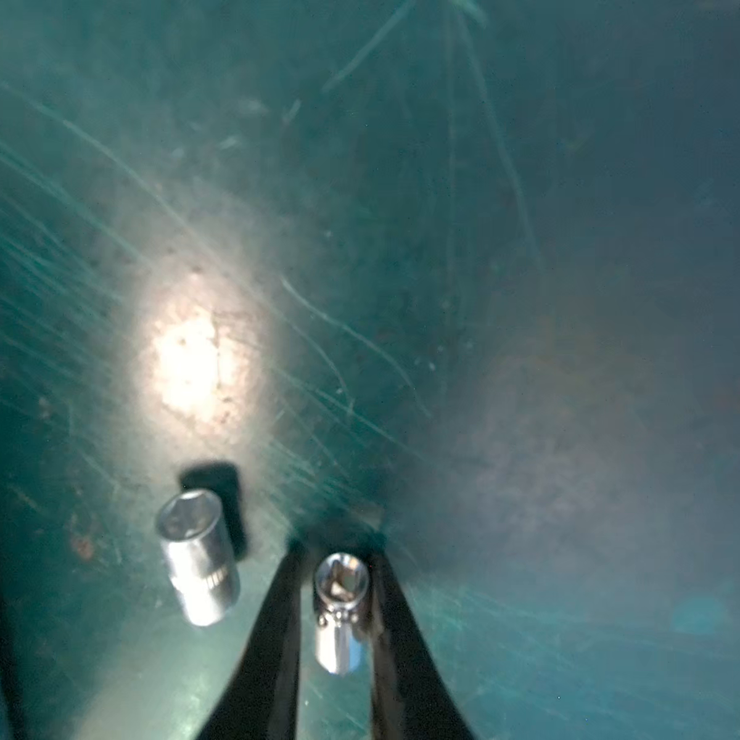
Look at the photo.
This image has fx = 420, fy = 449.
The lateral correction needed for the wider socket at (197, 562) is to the left.
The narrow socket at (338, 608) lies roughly 1.3 centimeters from the fingertips.
